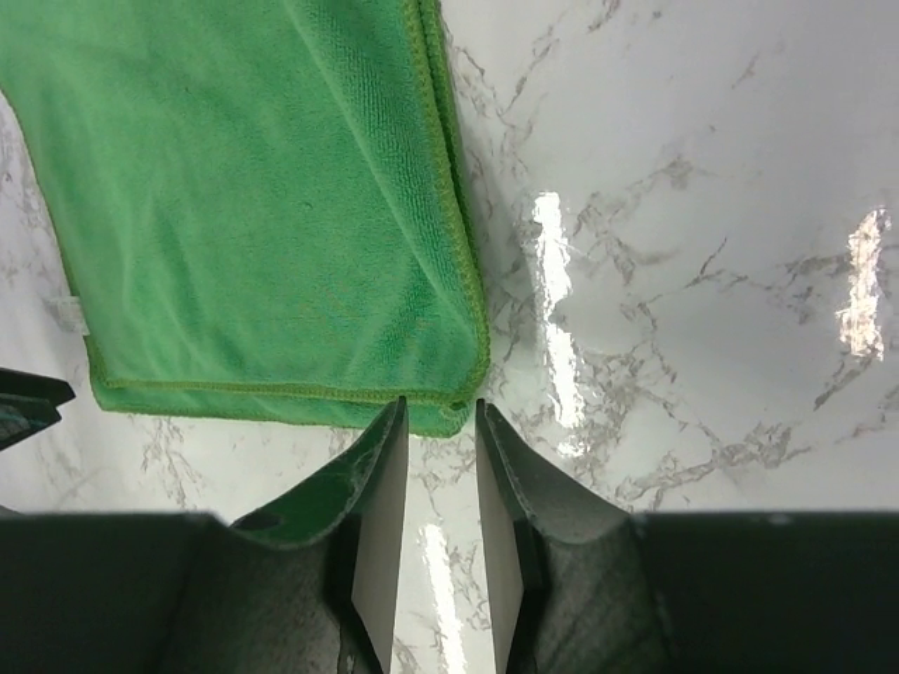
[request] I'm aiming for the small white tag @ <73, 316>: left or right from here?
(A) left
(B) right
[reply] (A)
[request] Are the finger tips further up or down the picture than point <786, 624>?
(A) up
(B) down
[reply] (A)
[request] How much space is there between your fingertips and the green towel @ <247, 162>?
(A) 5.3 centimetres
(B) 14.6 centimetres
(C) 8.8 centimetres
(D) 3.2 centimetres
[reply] (B)
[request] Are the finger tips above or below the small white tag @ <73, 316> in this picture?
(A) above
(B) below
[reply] (B)
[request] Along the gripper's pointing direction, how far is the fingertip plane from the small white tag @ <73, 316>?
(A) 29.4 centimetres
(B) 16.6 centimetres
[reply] (B)
